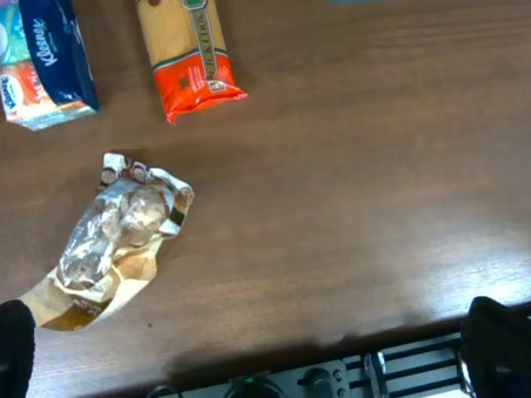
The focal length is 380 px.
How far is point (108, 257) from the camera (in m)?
0.360
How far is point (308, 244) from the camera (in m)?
0.424
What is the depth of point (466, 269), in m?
0.435
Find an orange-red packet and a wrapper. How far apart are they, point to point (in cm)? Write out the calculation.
Orange-red packet: pixel (179, 17), depth ≈ 39.5 cm
Wrapper: pixel (134, 216), depth ≈ 35.7 cm
Offset in the image plane ≈ 20.7 cm
Depth offset = 39.5 − 35.7 = 3.8 cm
Straight-line distance = √(offset in the image plane² + depth offset²) = √(20.7² + 3.8²) = 21.0 cm
